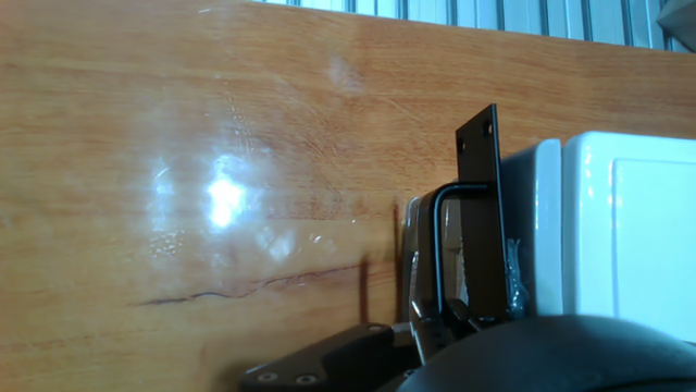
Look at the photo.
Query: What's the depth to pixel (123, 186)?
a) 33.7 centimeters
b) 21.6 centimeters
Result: a)
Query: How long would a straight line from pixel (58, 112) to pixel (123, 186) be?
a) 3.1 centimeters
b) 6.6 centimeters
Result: b)
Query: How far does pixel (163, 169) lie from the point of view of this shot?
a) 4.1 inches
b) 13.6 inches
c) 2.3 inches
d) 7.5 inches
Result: b)
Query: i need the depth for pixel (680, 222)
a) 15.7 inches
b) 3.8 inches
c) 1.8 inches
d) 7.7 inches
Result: d)
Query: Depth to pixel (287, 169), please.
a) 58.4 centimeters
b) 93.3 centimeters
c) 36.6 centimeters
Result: c)
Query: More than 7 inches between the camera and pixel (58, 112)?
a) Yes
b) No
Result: a)
